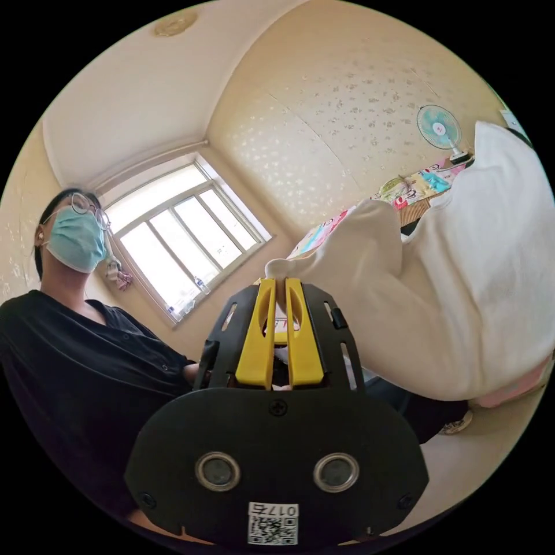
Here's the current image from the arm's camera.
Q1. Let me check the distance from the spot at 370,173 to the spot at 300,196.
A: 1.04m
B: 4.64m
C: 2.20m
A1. A

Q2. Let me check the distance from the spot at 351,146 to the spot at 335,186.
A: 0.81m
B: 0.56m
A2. B

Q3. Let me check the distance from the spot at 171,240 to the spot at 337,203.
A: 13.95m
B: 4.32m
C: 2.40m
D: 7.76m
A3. C

